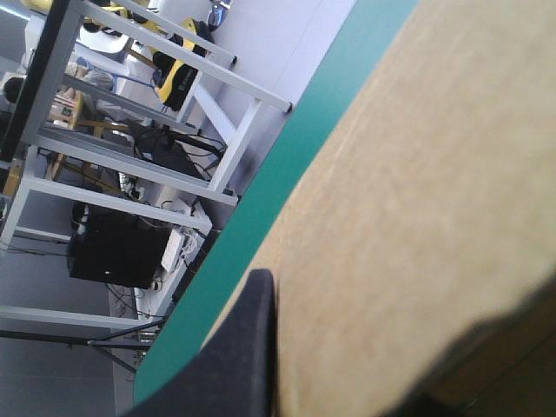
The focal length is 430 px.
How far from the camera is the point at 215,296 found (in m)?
0.56

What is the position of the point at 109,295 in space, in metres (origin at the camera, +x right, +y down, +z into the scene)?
(-1.018, 0.668, 2.658)

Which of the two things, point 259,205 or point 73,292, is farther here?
point 73,292

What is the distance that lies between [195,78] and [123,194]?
3.482ft

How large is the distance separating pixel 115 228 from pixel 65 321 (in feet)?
1.69

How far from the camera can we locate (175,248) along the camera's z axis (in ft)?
7.44

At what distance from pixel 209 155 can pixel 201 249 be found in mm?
616

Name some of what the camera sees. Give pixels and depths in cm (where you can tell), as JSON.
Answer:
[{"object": "blurred box", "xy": [408, 216]}, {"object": "black equipment case", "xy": [118, 252], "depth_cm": 227.7}]

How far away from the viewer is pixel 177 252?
7.407 ft

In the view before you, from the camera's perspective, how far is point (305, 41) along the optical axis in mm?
2172

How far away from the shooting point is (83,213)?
2.21 meters

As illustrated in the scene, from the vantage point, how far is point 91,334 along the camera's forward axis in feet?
7.52

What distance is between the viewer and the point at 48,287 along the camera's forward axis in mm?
2470

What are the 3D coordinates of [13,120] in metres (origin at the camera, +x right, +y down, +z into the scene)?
(-1.011, -0.259, 1.681)

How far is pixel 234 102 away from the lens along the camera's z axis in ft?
8.69

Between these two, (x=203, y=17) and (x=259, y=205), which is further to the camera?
(x=203, y=17)

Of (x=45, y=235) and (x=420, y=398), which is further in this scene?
(x=45, y=235)

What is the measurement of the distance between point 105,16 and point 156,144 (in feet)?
2.80
